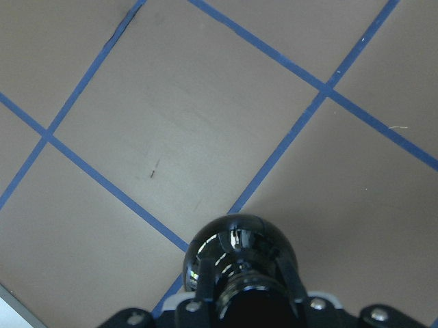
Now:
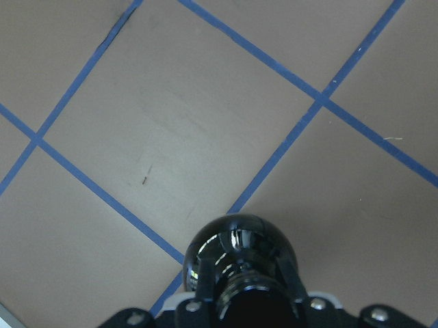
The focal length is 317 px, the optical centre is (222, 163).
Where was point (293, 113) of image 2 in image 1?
[298, 104]
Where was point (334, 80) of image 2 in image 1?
[338, 70]
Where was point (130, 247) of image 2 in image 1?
[139, 239]
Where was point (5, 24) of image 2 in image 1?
[16, 25]
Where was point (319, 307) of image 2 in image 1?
on the gripper
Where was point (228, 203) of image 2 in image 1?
[234, 195]
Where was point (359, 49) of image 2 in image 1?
[363, 39]
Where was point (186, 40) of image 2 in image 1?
[191, 35]
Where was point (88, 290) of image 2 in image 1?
[99, 282]
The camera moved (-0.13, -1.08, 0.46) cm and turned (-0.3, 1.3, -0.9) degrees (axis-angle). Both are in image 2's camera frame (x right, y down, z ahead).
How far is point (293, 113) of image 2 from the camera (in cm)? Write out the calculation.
Same point in image 1: (298, 104)
Lens distortion: small
With the camera's turn undone = (298, 104) rotated by (0.3, -1.3, 0.9) degrees = (291, 104)
Shift in y = 104 - 113 = -9 px, too small to triangulate
Estimated depth ≈ 35.1 cm
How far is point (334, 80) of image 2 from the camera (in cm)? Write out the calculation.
Same point in image 1: (338, 70)
Lens distortion: small
With the camera's turn undone = (338, 70) rotated by (0.3, -1.3, 0.9) degrees = (332, 71)
Shift in y = 71 - 80 = -9 px, too small to triangulate
Estimated depth ≈ 34.7 cm
